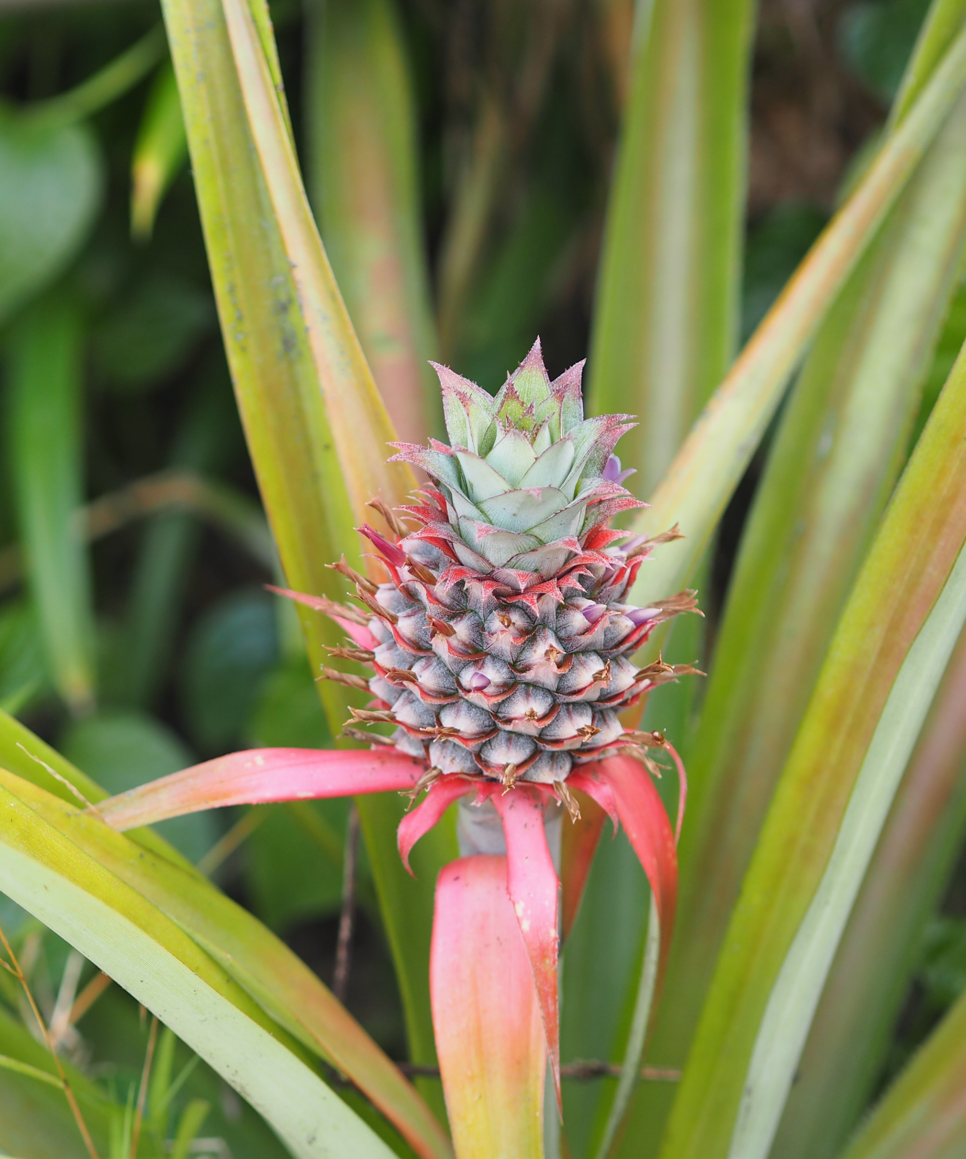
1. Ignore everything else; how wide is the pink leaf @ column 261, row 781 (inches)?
0.7 in, roughly.
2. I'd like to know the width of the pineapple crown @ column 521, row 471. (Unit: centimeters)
My estimate is 8.0 cm.
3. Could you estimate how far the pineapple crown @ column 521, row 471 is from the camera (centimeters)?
41.6 cm, roughly.
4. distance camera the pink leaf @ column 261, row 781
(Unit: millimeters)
Somewhere near 429 mm.
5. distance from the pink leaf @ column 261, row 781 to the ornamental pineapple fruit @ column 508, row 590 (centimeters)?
I get 10.5 cm.
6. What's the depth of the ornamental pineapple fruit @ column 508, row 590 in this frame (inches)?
That's 16.5 in.
